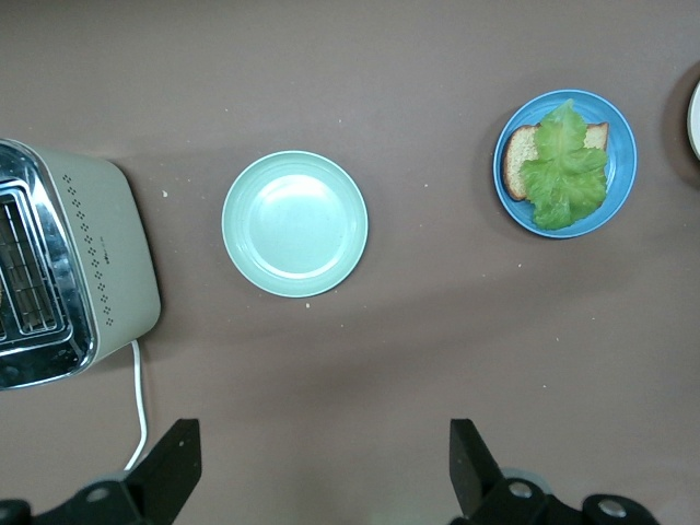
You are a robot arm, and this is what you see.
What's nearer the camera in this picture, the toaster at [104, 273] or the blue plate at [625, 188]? toaster
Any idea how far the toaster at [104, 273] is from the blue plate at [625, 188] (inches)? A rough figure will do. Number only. 27
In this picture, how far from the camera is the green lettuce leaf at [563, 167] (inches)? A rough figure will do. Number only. 22
